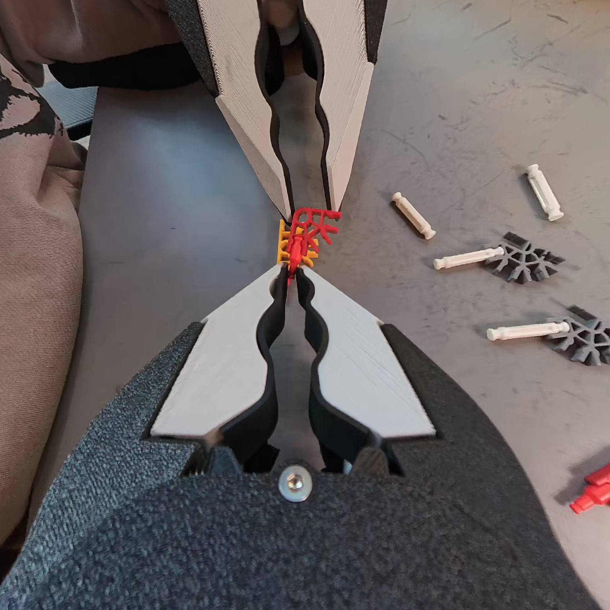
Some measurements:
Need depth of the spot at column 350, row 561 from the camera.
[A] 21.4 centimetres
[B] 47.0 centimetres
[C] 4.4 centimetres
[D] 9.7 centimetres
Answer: [C]
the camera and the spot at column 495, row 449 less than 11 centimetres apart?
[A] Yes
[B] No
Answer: [A]
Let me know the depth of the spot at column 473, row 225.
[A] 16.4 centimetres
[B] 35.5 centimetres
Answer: [A]
